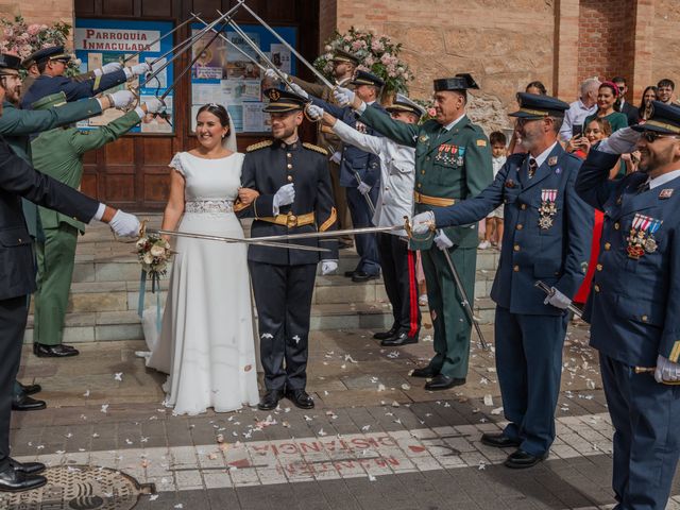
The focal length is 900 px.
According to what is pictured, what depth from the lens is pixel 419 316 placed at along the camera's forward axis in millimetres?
8367

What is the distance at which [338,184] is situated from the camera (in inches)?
429

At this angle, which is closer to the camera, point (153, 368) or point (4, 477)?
point (4, 477)

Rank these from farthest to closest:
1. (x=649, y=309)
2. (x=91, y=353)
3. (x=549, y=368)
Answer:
1. (x=91, y=353)
2. (x=549, y=368)
3. (x=649, y=309)

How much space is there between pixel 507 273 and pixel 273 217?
70.9 inches

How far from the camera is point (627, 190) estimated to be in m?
4.56

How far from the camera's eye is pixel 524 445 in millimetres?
5531

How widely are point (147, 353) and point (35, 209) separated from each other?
5.50 feet

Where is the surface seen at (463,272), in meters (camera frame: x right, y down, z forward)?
(1.01, 0.14, 7.30)

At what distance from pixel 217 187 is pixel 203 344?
115 centimetres

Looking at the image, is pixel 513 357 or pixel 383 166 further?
pixel 383 166

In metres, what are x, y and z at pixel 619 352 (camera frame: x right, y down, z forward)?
(1.38, 0.48, 4.43)

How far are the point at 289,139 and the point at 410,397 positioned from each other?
2.17 meters

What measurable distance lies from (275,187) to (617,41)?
9442 mm

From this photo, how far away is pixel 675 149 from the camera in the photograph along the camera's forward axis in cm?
434

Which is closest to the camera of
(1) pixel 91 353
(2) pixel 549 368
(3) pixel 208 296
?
(2) pixel 549 368

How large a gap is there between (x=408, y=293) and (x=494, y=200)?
2886 millimetres

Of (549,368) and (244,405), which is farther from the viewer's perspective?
(244,405)

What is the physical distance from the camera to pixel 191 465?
544 centimetres

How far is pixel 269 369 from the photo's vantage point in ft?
22.0

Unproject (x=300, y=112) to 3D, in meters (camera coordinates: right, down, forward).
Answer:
(-0.29, -1.04, 6.56)

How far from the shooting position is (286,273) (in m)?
6.59

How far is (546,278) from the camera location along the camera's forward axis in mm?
5477
